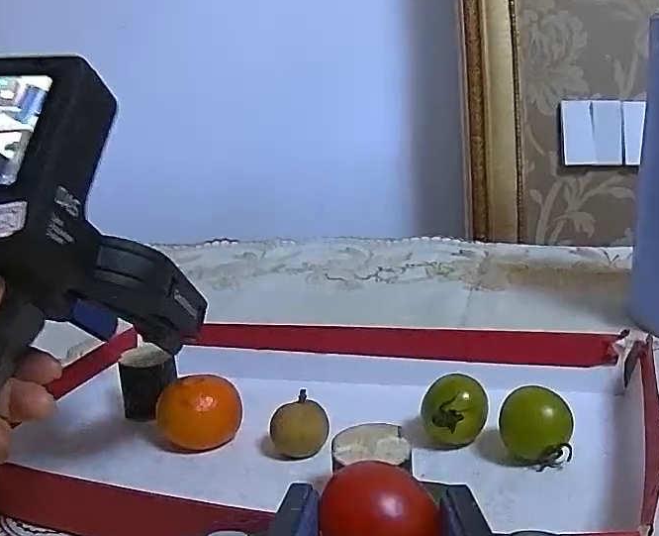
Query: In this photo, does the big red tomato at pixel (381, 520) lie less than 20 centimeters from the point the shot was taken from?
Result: yes
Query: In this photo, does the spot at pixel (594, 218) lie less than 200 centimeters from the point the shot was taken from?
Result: yes
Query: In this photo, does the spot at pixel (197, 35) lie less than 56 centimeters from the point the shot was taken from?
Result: no
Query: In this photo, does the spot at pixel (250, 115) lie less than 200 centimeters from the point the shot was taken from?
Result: yes
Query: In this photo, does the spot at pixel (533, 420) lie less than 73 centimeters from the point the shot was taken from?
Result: yes
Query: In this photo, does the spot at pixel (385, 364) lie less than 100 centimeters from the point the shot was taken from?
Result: yes
